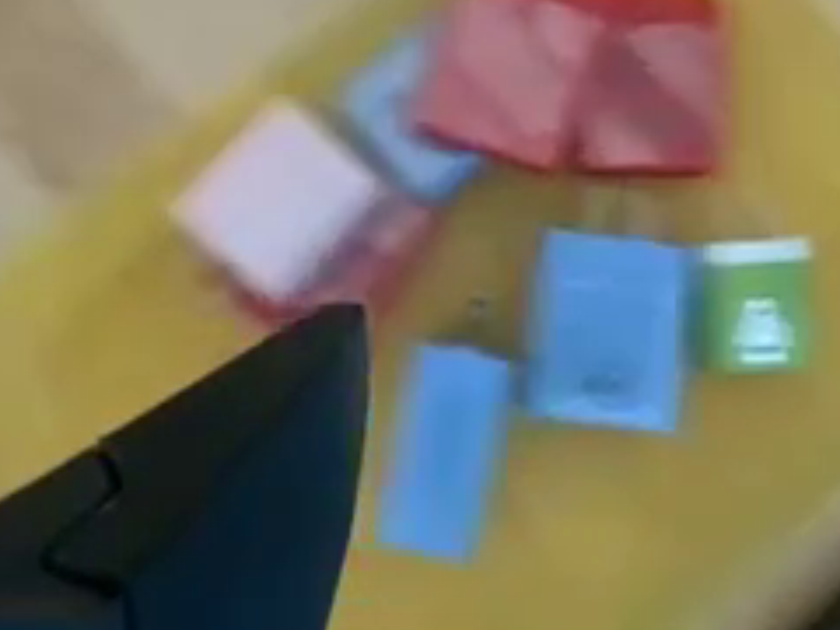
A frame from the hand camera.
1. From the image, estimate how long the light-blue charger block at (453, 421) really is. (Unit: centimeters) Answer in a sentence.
It's 5.7cm long.
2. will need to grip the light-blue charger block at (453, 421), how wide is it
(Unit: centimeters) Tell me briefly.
About 3.0cm, judging by the image.
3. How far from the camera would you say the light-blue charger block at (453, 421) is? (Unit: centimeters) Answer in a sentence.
The depth is 31.6cm.
